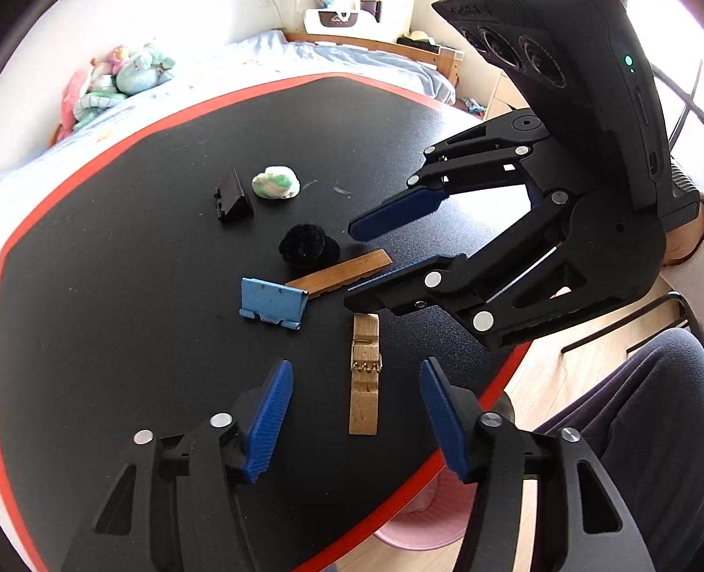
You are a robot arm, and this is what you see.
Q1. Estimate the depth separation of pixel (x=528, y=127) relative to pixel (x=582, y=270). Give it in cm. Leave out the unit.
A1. 3.8

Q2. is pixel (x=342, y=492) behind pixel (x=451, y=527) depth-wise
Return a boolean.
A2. false

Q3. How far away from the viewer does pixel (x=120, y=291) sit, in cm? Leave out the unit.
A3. 14.0

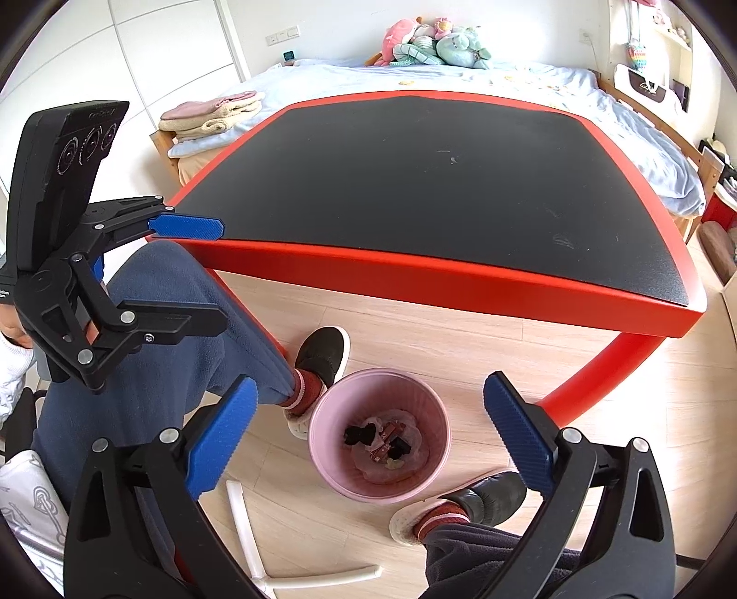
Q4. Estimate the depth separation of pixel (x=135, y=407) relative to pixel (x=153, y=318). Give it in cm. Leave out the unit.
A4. 7.1

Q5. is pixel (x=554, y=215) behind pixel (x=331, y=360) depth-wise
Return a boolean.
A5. false

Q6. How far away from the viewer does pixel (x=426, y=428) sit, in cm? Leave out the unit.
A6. 49.9

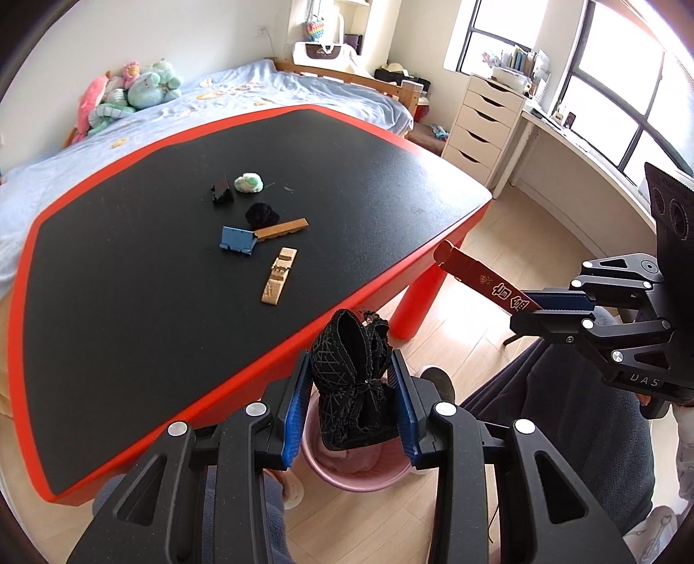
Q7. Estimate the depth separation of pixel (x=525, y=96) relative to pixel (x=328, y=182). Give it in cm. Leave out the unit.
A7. 57.7

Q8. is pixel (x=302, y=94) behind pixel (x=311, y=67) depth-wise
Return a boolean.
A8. false

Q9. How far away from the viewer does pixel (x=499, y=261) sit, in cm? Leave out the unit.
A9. 103.5

